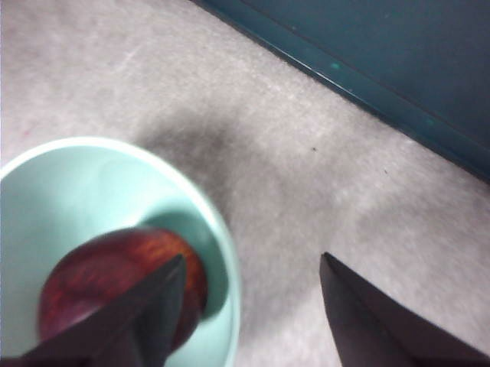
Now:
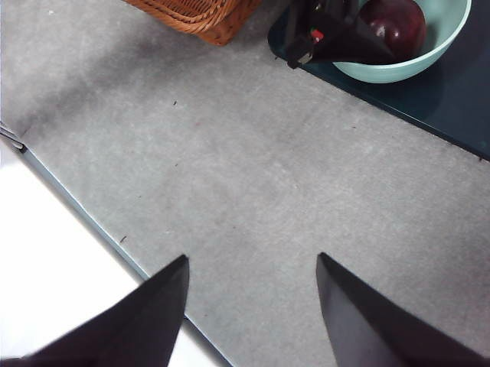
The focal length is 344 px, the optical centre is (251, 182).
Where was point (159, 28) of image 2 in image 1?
out of view
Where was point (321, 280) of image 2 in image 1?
on the gripper
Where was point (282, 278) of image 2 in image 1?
out of view
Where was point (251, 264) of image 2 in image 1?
out of view
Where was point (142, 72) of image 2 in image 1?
out of view
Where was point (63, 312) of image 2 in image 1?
out of view
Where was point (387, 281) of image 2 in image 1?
out of view
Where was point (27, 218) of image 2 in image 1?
out of view
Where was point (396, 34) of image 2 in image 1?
out of view
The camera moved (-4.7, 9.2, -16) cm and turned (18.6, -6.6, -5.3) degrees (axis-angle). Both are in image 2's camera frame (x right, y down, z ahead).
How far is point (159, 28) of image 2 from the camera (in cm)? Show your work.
In image 1: out of view, so can't triangulate
Depth ~ 43.6 cm
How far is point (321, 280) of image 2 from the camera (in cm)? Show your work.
In image 1: it moves with the camera, so can't triangulate
Depth ~ 11.2 cm
